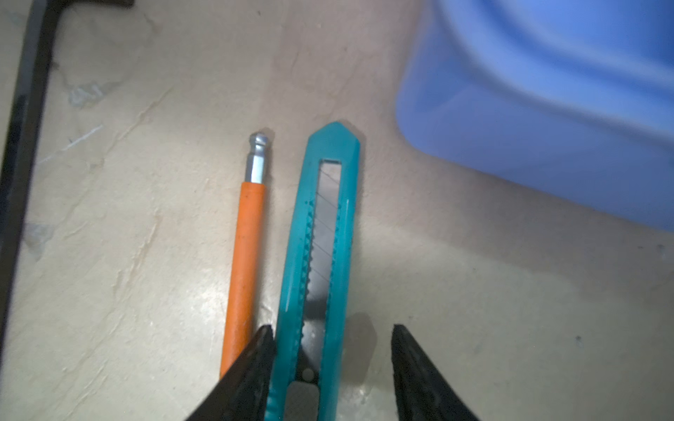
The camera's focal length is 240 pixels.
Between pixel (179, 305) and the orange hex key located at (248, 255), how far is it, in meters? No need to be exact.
0.04 m
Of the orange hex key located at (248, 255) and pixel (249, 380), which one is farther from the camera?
the orange hex key located at (248, 255)
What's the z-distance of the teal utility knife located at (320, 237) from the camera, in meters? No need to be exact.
0.11 m
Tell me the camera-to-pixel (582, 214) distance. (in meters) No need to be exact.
0.11 m
